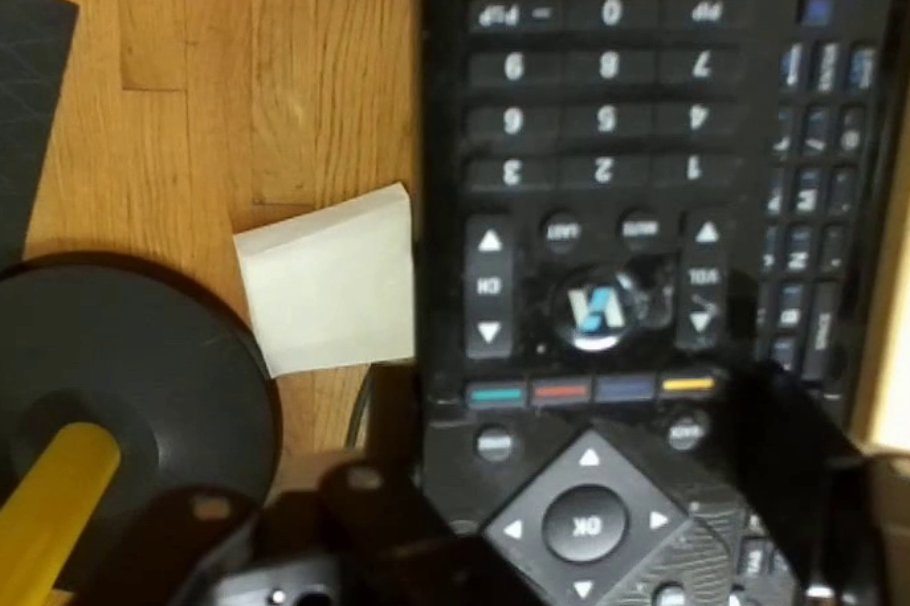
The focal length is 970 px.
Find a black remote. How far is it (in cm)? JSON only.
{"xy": [665, 68], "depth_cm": 14.2}
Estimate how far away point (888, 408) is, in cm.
16.8
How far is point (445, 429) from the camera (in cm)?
15.5
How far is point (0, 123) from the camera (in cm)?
87.6
